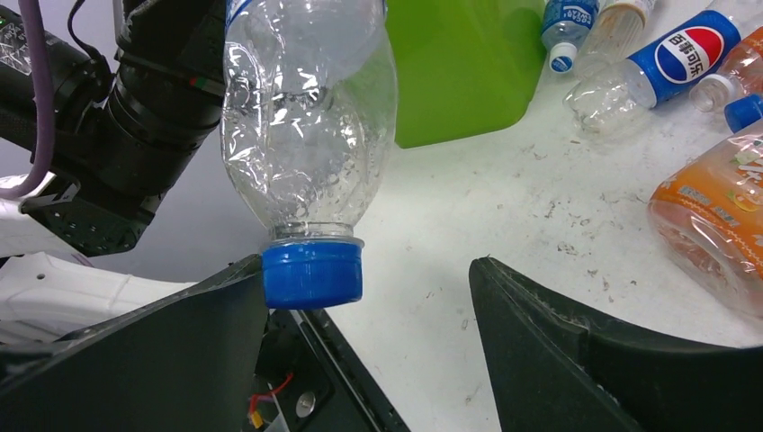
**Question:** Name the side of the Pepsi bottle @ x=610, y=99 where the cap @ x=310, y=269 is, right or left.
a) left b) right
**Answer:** a

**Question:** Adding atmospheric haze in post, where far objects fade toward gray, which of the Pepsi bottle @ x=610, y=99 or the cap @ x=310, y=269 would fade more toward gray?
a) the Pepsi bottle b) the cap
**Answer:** a

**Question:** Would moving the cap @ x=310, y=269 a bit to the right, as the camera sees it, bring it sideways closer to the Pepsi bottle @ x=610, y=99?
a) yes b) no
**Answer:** a

